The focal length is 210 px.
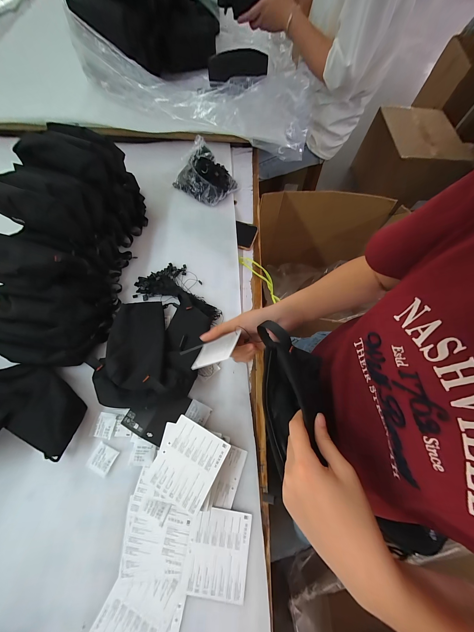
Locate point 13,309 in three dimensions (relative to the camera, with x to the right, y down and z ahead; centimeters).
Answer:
(-41.1, -0.9, 38.4)

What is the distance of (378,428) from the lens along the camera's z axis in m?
0.257

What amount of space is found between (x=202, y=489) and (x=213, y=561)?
110 millimetres

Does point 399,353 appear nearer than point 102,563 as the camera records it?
Yes

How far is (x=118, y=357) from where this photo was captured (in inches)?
13.76

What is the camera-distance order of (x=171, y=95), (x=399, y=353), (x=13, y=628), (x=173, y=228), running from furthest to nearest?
(x=171, y=95)
(x=173, y=228)
(x=13, y=628)
(x=399, y=353)

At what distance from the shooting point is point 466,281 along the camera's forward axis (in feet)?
0.600

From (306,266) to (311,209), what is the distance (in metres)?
0.339

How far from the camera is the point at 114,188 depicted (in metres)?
0.448

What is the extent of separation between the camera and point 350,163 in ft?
6.565

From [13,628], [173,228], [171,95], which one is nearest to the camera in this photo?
[13,628]

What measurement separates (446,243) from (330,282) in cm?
16.2

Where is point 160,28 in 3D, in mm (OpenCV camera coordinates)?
(-224, -831, 644)

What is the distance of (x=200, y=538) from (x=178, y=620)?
88 mm

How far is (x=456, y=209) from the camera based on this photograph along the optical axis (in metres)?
0.204

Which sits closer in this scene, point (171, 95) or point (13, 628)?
point (13, 628)

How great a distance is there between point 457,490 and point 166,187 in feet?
2.526

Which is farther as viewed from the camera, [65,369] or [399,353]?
[65,369]

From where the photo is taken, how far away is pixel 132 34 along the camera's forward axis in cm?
69.7

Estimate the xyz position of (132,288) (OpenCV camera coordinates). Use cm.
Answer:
(-24.0, -6.0, 48.3)

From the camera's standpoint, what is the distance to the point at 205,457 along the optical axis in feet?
1.017

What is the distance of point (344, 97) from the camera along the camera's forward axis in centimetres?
74.3

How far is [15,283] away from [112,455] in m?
0.341
